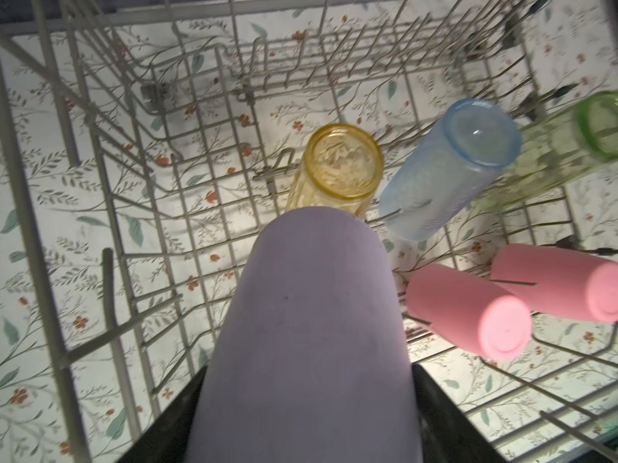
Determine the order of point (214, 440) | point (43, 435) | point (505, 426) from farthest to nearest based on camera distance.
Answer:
point (505, 426), point (43, 435), point (214, 440)

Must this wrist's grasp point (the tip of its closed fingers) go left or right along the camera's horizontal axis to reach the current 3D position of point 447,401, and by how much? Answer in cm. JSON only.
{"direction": "right", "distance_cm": 4.0}

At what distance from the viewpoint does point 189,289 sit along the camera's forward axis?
1.063 feet

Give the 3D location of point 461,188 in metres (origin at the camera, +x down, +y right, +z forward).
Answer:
(-0.035, 0.135, 0.229)

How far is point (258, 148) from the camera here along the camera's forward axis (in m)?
0.353

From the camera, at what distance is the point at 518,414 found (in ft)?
1.258

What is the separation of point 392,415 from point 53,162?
1.408ft

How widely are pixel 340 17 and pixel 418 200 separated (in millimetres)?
306

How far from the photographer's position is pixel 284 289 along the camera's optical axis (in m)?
0.081

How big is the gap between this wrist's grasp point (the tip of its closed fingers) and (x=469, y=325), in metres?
0.207

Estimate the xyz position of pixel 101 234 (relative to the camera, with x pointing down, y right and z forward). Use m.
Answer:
(0.003, -0.251, 0.314)

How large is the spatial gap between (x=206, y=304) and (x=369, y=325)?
293mm

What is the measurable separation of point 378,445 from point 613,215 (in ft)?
2.113

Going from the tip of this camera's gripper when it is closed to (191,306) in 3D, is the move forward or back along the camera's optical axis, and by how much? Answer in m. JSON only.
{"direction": "forward", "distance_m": 0.227}

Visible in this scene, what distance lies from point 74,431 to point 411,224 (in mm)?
295

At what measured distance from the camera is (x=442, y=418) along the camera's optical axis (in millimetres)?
70

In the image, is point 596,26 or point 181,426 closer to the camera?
point 181,426

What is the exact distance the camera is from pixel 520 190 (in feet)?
0.975

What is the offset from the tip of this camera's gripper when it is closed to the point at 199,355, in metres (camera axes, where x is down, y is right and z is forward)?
(0.092, -0.134, 0.224)

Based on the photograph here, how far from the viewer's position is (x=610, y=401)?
0.412 meters

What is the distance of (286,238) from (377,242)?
0.133ft

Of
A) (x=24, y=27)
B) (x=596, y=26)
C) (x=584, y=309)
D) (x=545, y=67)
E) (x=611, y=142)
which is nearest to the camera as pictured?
(x=611, y=142)

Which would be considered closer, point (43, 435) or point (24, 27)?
point (43, 435)

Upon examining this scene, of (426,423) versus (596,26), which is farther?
(596,26)

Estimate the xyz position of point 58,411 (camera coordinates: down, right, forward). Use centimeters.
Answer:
(18.9, -28.0, 29.0)

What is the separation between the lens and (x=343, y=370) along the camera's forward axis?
67 mm

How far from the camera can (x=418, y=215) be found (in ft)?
0.915
